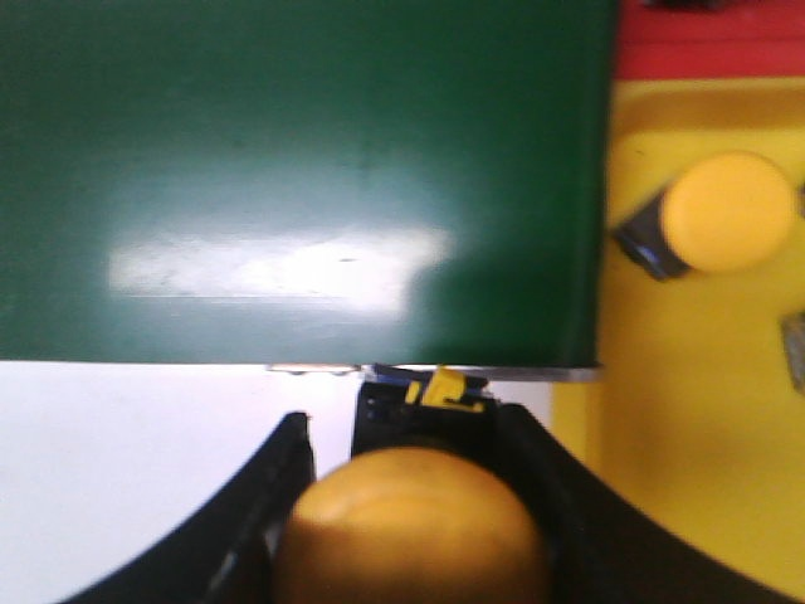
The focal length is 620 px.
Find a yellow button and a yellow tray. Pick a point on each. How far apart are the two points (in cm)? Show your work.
Yellow button: at (727, 214), depth ≈ 18.7 cm
Yellow tray: at (694, 415), depth ≈ 26.2 cm
Offset in the image plane ≈ 8.0 cm
Depth offset = 26.2 − 18.7 = 7.5 cm
Total distance = √(offset in the image plane² + depth offset²) = √(8.0² + 7.5²) = 11.0 cm
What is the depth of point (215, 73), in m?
0.213
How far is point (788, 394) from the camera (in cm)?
25.7
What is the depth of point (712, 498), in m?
0.261
